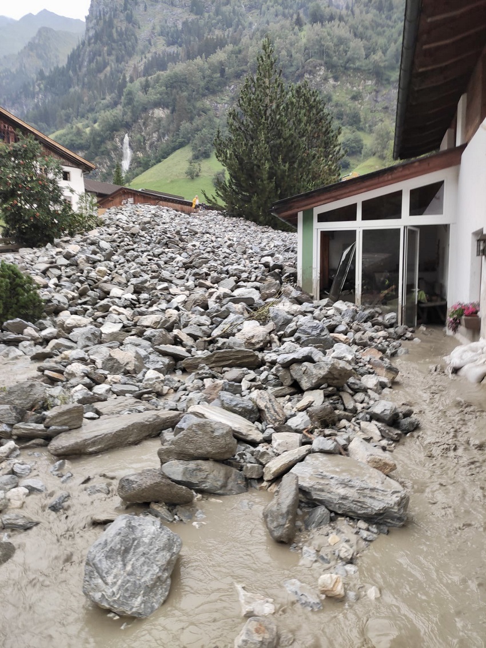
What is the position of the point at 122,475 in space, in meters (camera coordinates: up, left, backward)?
(-1.43, 1.13, -4.26)

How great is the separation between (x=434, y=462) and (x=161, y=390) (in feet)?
11.7

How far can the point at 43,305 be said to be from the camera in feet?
31.4

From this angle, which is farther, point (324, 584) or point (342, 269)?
point (342, 269)

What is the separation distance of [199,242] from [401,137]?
7304 mm

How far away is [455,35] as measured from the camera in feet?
22.3

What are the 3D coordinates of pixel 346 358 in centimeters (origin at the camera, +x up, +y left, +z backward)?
(-52, -156, -680)

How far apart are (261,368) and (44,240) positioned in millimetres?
12410

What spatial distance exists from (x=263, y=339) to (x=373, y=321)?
11.1 feet

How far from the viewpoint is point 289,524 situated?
3482 millimetres

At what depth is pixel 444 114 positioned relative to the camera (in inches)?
445

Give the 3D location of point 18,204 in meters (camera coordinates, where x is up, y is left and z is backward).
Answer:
(4.17, 7.81, -15.73)

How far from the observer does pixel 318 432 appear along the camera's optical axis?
5.04 meters

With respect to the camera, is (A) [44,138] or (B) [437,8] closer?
(B) [437,8]

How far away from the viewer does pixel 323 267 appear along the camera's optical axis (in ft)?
37.0

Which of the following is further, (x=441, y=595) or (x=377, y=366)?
(x=377, y=366)

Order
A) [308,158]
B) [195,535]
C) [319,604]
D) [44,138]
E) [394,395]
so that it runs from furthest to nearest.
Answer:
[44,138], [308,158], [394,395], [195,535], [319,604]

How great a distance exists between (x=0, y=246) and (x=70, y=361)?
1089 cm

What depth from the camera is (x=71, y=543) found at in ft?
11.1

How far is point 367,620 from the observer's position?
279cm

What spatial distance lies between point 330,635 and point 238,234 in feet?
57.0

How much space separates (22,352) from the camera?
7.75 m

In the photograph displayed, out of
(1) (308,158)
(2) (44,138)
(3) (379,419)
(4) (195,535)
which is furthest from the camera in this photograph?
(2) (44,138)
